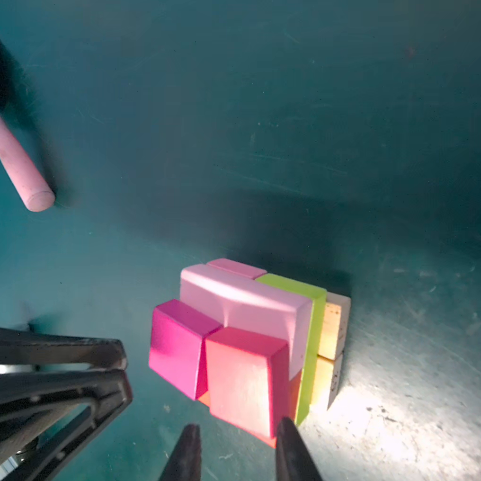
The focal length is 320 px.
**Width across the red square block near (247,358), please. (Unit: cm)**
3 centimetres

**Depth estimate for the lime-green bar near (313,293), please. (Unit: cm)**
14 centimetres

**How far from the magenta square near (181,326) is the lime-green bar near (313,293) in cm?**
6 centimetres

